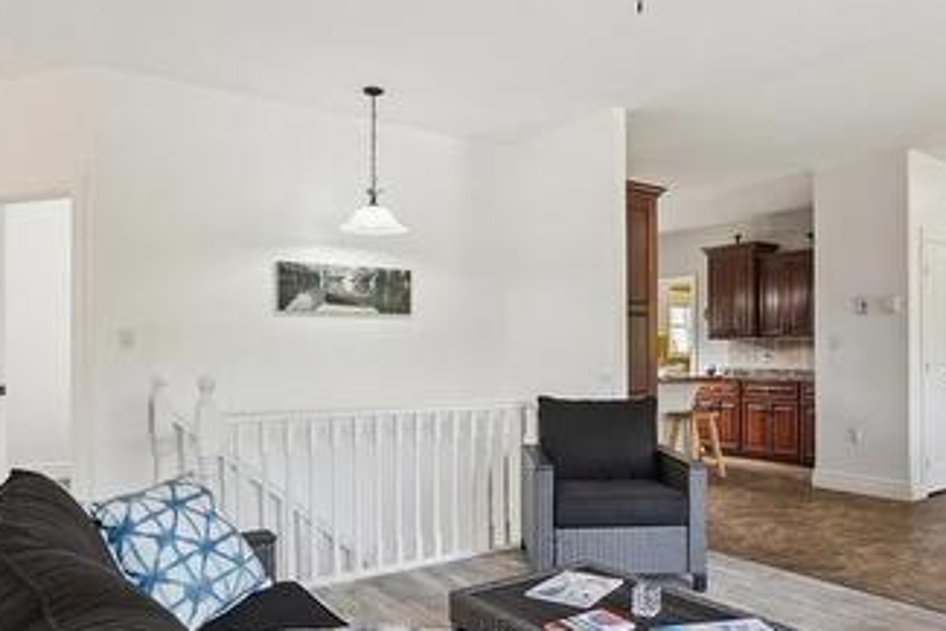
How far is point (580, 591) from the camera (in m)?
2.197
